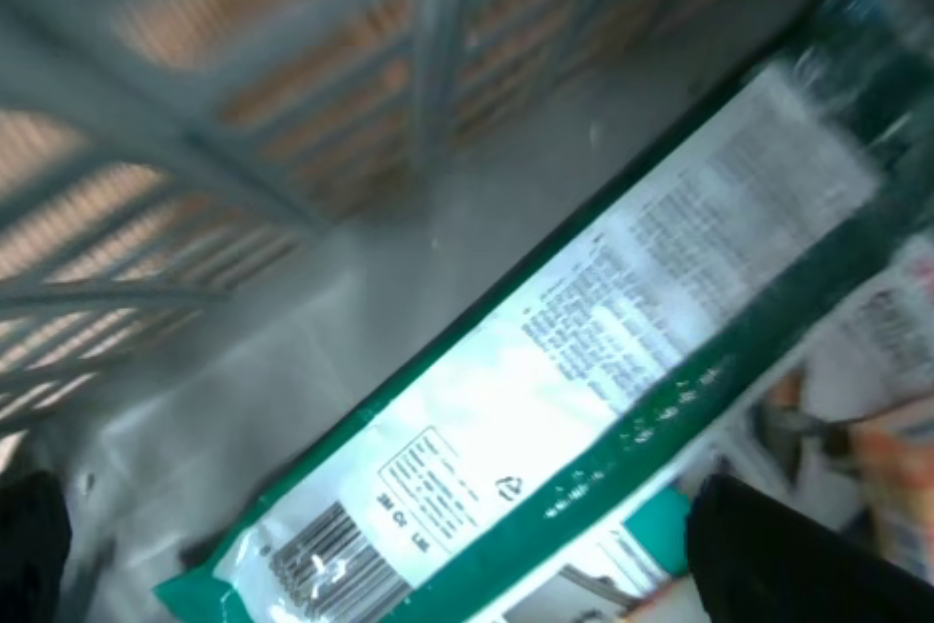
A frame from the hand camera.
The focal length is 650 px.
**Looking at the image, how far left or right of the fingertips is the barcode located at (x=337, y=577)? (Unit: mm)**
My estimate is 11 millimetres to the left.

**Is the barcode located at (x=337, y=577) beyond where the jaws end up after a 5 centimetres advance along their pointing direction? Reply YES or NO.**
YES

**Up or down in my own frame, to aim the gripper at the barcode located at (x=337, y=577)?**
Move the gripper down.

